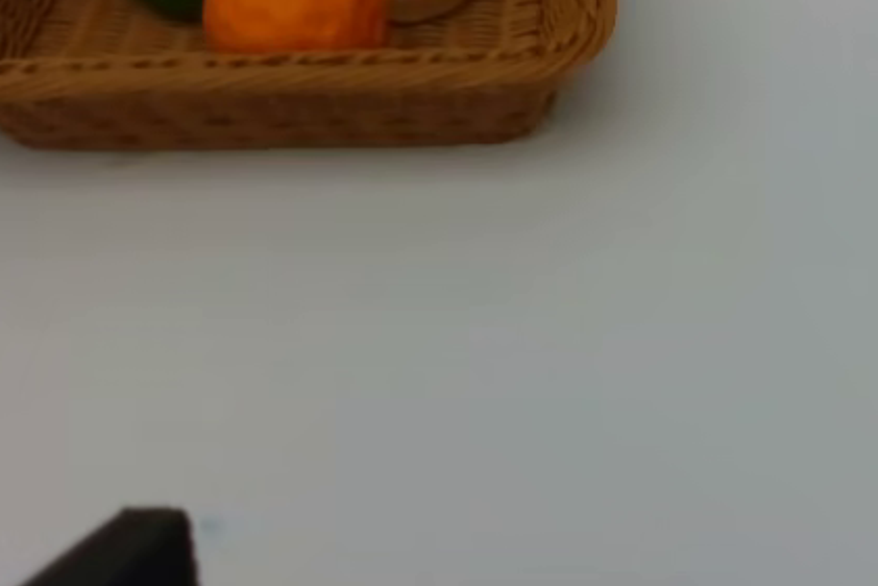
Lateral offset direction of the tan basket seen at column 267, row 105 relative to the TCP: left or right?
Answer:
Left.
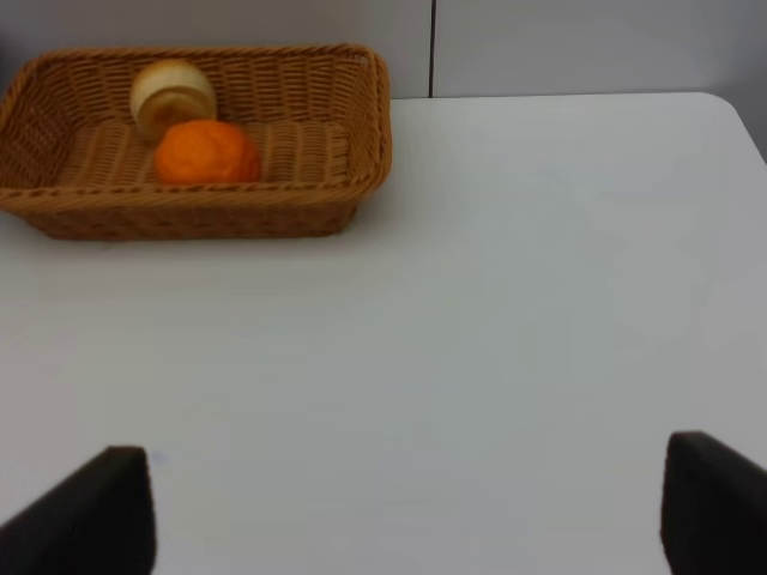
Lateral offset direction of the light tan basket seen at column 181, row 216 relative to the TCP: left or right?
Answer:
Left.
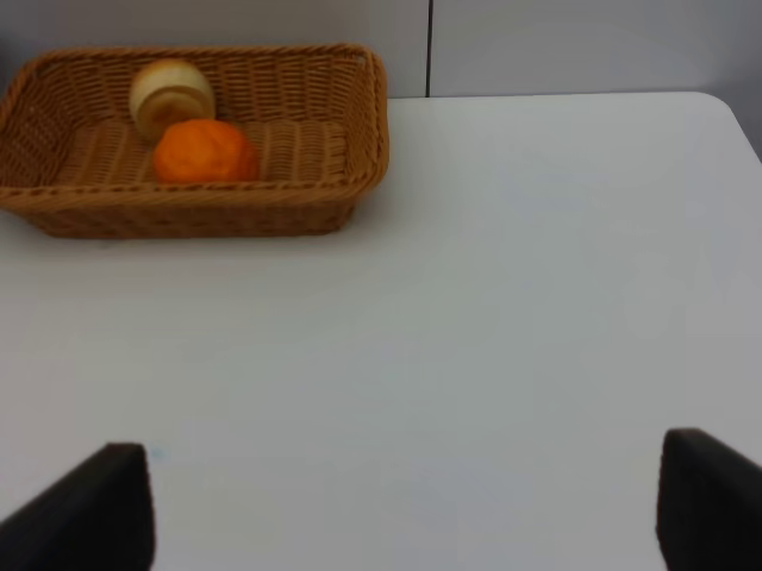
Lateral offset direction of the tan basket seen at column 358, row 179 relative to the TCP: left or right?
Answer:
Left.
